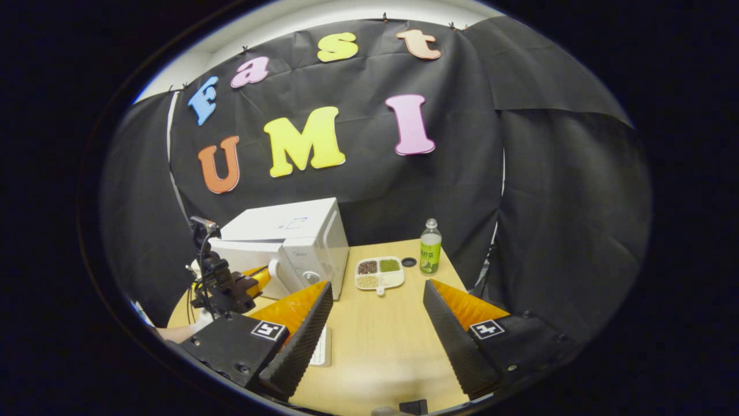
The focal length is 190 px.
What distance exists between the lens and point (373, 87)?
0.63m

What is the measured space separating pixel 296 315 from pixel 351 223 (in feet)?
2.57

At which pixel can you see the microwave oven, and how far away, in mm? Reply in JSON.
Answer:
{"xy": [288, 242], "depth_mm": 399}

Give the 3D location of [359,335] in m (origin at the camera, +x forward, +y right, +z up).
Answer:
(0.369, -0.032, -0.353)

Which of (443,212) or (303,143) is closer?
(303,143)

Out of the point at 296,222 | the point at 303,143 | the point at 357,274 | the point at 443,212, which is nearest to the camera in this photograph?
the point at 296,222

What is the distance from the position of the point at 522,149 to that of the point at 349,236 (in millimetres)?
970

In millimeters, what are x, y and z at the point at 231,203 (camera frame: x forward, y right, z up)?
(787, -764, 53)

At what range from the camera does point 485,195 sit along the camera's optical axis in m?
0.83

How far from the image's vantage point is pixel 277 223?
507 mm

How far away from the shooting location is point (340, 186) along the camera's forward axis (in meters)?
0.80

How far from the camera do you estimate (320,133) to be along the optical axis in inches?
28.25

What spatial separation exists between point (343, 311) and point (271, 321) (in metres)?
0.46

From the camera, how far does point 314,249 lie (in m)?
0.40

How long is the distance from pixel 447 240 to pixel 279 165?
0.95 m

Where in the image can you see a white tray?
[320,349]

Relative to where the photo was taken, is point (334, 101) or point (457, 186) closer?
point (334, 101)

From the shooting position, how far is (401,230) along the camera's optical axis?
89.4 cm

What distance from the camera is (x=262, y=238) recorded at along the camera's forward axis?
42.3cm
